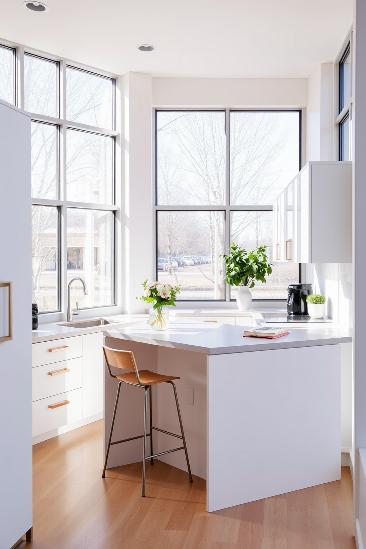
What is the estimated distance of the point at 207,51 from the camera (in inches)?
180

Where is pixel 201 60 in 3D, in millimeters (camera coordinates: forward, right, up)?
(4777, 178, 2090)

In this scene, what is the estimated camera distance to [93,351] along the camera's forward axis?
427cm

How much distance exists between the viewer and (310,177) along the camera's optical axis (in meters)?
3.48

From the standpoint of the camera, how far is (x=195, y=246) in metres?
5.53

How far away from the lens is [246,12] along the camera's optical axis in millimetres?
3809

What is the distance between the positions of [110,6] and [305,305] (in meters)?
3.01

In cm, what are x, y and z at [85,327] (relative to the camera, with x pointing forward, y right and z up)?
(478, -96, -51)

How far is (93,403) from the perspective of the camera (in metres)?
4.30

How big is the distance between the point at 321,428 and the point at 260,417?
1.58ft

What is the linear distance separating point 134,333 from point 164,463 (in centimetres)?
101

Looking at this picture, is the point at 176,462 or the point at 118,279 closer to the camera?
the point at 176,462

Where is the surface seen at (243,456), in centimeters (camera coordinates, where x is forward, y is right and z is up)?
(290, 36, -108)

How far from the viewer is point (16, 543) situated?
7.82 feet

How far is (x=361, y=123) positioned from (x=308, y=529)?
7.03 ft

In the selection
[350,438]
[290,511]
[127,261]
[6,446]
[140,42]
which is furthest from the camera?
[127,261]

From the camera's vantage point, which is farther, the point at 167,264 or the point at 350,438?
the point at 167,264

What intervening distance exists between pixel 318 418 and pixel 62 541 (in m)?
1.67

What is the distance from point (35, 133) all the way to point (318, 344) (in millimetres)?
3177

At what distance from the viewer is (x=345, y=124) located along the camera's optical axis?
4.48 meters

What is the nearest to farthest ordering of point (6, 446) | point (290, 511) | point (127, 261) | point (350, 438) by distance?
point (6, 446) → point (290, 511) → point (350, 438) → point (127, 261)

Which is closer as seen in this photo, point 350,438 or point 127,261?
point 350,438

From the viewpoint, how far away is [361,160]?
2.48m
